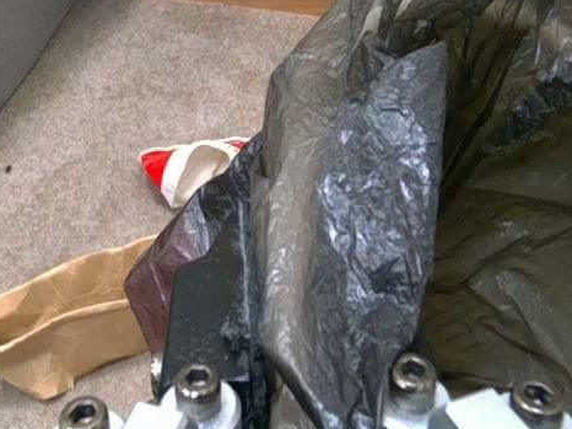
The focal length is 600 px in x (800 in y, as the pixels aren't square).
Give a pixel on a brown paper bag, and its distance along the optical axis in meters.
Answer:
[59, 323], 0.530 meters

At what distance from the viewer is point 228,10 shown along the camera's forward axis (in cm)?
107.6

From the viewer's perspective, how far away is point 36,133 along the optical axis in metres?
0.832

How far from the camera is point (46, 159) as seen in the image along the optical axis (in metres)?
0.799

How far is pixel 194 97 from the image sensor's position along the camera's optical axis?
903 mm

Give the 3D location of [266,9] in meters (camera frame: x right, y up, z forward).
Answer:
(-0.037, 0.278, 1.084)

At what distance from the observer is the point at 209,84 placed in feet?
3.045

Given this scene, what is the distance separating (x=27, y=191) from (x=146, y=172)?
0.166 meters

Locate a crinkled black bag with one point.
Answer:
[501, 159]

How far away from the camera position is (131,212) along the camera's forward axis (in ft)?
2.429

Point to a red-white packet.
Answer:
[192, 165]

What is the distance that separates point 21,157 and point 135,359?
0.347m

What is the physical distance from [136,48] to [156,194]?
0.300 m

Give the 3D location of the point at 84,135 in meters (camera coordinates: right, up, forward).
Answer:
(-0.290, 0.084, 0.834)

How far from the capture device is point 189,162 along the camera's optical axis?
0.701 m

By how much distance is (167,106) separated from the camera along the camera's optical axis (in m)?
0.887
